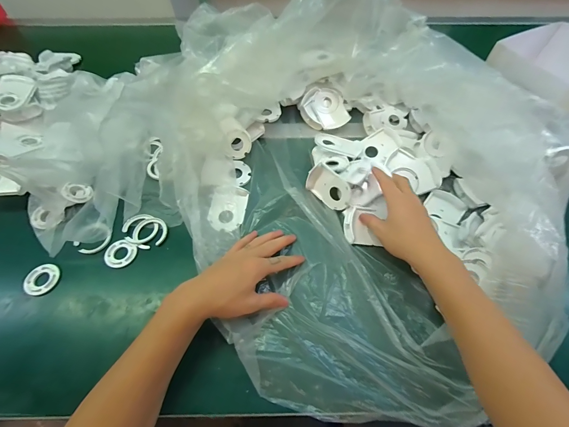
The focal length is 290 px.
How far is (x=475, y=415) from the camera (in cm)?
31.7

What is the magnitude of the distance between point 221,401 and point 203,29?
602 millimetres

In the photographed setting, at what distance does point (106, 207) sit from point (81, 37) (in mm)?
969

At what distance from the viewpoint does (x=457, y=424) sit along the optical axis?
0.32 meters

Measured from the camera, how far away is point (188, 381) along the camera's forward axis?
1.123 feet

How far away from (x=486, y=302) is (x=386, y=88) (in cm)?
45.3

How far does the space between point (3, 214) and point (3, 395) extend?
283mm

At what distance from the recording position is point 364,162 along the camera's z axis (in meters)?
0.46

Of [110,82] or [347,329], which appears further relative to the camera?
[110,82]

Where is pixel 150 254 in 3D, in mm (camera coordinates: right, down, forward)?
(-201, 61, 434)

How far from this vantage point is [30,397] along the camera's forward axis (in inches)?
13.17

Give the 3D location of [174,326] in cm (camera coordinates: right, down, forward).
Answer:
(-11.6, 12.0, 30.6)

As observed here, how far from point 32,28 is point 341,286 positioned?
3.940ft

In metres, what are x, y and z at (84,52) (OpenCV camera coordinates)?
(-0.751, -0.604, 1.085)

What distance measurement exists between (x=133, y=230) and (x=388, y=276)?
39.0 centimetres

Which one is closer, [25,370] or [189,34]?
[25,370]

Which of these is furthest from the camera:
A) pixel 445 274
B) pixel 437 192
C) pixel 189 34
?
pixel 189 34

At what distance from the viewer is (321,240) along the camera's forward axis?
43.8cm

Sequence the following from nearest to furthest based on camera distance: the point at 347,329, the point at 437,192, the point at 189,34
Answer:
the point at 347,329 < the point at 437,192 < the point at 189,34

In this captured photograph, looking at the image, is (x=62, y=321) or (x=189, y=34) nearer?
(x=62, y=321)

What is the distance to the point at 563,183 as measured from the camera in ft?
1.35

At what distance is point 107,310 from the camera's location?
0.39m

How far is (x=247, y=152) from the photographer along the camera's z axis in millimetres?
539
